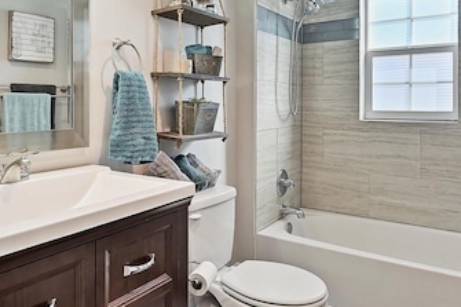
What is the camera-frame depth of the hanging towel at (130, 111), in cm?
171.9
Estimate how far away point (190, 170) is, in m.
2.000
